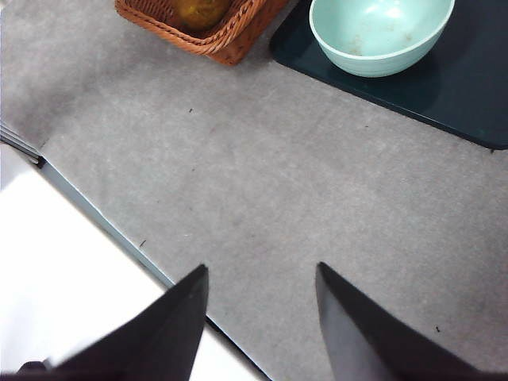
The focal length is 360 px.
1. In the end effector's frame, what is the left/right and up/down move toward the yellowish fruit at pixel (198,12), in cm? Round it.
Left: 7 centimeters; up: 11 centimeters.
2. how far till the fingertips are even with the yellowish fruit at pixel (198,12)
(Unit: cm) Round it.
35 centimeters.
